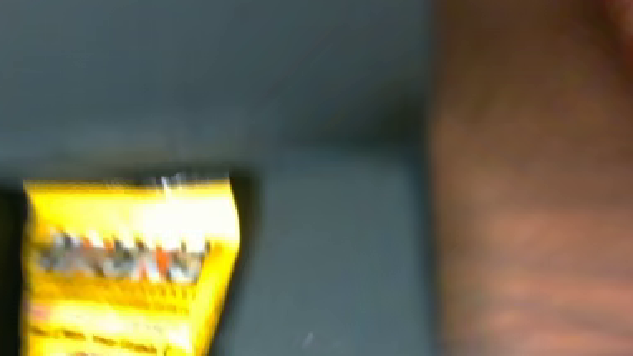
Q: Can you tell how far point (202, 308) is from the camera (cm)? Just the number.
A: 20
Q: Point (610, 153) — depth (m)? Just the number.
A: 0.22
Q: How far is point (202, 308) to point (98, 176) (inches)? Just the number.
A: 3
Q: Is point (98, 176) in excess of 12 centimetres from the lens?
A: yes
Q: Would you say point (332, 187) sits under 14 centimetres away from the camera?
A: no
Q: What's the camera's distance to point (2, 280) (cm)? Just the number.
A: 23
